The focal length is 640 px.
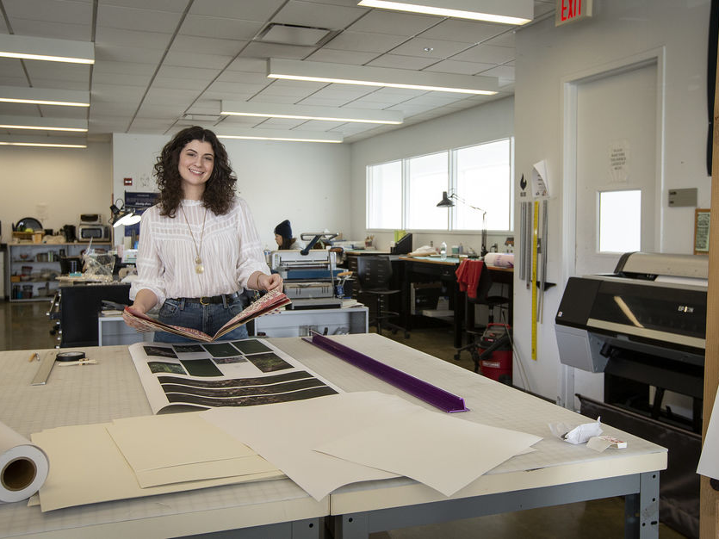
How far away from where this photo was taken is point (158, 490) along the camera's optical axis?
0.92 meters

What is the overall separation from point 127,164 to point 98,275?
5277 mm

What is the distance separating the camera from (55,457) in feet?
3.38

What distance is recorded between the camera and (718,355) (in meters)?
1.29

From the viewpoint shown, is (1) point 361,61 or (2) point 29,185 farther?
(2) point 29,185

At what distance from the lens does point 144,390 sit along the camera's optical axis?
4.89 ft

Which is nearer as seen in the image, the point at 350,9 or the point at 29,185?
the point at 350,9

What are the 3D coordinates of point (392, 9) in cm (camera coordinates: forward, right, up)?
(411, 21, 166)

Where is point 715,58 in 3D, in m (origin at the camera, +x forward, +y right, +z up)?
(3.21, 1.78, 1.06)

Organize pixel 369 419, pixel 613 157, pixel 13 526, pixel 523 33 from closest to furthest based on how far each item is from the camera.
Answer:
pixel 13 526, pixel 369 419, pixel 613 157, pixel 523 33

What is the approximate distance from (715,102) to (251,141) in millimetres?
10084

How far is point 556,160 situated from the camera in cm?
447

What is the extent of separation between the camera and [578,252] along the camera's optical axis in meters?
4.38

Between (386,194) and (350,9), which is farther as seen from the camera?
(386,194)

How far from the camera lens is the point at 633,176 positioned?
392cm

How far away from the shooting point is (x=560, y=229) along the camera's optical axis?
4435 mm

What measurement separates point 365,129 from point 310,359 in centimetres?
822

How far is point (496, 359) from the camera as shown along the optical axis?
16.7 ft

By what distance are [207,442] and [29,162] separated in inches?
471

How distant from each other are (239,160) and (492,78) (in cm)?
550

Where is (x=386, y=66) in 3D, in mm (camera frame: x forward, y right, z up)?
(6143, 256, 1936)

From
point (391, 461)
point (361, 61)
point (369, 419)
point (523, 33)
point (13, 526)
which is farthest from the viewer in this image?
point (361, 61)

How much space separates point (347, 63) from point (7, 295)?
803 centimetres
